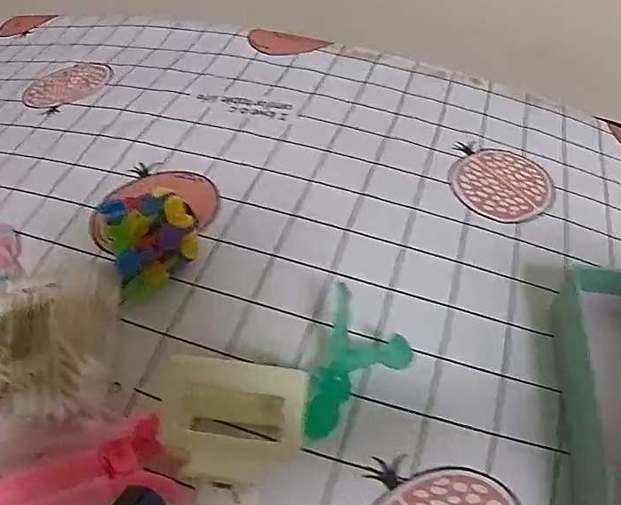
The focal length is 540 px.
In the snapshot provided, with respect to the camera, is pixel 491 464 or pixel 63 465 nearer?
pixel 63 465

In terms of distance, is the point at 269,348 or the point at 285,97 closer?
the point at 269,348

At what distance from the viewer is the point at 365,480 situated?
19.0 centimetres

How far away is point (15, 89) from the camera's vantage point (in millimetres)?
380

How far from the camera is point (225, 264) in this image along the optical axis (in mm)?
259

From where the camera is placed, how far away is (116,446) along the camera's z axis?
17.2 cm

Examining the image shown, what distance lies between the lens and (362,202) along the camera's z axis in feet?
0.955

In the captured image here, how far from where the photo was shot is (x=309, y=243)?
0.270 metres

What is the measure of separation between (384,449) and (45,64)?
1.345ft

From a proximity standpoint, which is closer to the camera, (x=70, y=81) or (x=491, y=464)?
(x=491, y=464)

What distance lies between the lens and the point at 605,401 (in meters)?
0.208

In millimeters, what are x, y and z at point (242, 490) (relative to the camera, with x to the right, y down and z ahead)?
(-28, 87, 186)

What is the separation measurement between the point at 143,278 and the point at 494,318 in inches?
6.43

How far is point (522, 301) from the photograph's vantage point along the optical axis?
0.819 ft

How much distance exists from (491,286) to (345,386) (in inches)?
3.88

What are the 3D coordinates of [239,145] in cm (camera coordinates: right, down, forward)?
(-4.4, -6.5, 32.2)

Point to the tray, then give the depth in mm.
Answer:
[587,437], 179 mm

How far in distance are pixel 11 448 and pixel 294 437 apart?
111 mm
